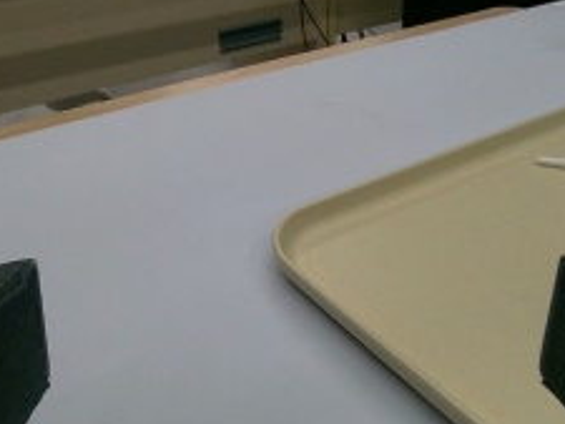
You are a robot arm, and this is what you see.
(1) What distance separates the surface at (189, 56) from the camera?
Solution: 149 cm.
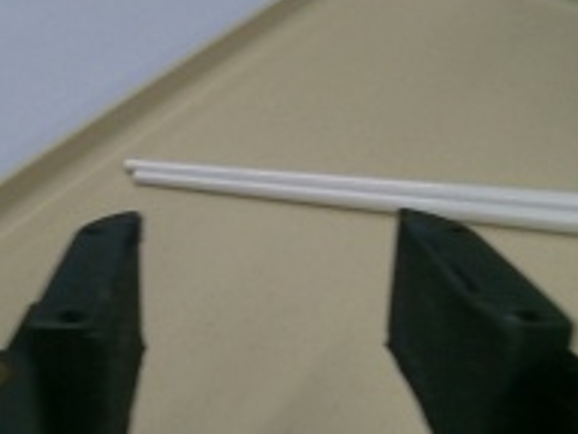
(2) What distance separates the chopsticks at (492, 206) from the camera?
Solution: 22 cm.
